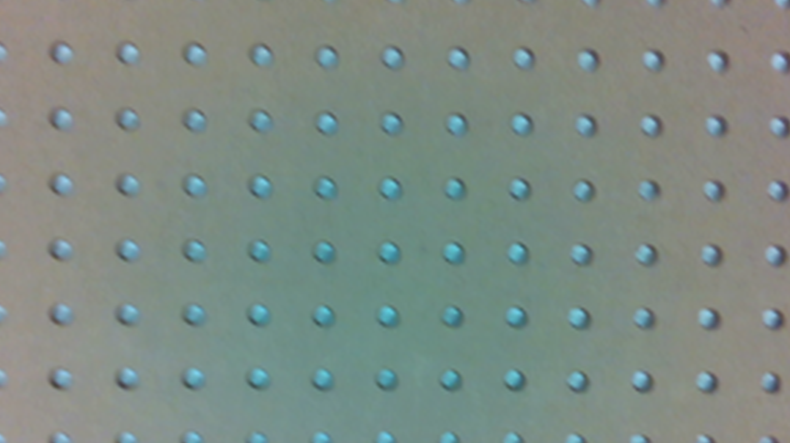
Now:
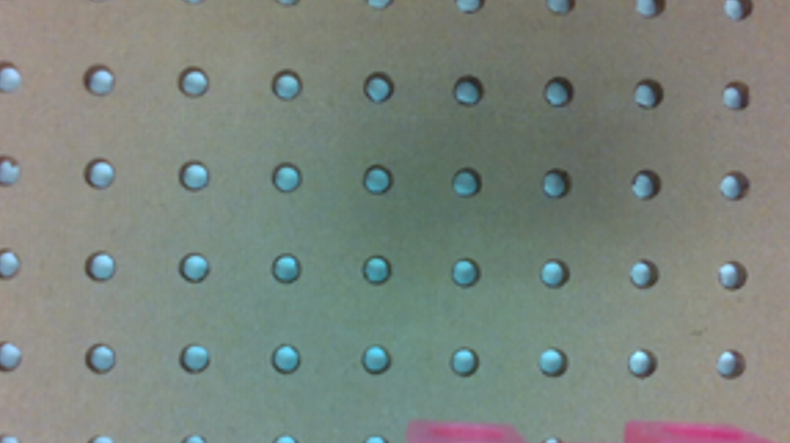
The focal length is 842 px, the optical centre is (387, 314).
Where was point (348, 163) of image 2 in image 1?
[494, 434]
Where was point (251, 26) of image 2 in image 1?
[427, 341]
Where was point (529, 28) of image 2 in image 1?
[623, 339]
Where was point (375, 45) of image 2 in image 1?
[513, 352]
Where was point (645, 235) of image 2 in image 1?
out of view
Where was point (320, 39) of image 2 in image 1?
[475, 349]
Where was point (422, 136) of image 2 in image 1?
[546, 414]
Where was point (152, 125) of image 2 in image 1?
[359, 410]
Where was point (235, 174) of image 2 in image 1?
out of view
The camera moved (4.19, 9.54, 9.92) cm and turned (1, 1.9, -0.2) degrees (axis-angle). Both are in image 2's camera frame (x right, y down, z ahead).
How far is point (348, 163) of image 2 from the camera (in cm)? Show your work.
In image 1: (494, 434)
Lens distortion: small
Corrected for the turn = (494, 434) rotated by (-1, -1.9, 0.2) degrees = (466, 449)
Disparity in y = 449 - 163 = 286 px
Pixels from centre = 449 - 314 = 135 px
Depth = (focal length · move down - pixels from centre · move ahead) / disparity = (842 · 9.54 - 135 · 9.92) / 286 = (8032.68 - 1339.2) / 286 = 6693.48 / 286 = 23.4 cm
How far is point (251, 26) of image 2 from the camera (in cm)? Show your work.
In image 1: (427, 341)
Lens distortion: small
Corrected for the turn = (427, 341) rotated by (-1, -1.9, 0.2) degrees = (399, 356)
Disparity in y = 356 - 26 = 330 px
Pixels from centre = 356 - 314 = 42 px
Depth = (focal length · move down - pixels from centre · move ahead) / disparity = (842 · 9.54 - 42 · 9.92) / 330 = (8032.68 - 416.64) / 330 = 7616.04 / 330 = 23.1 cm
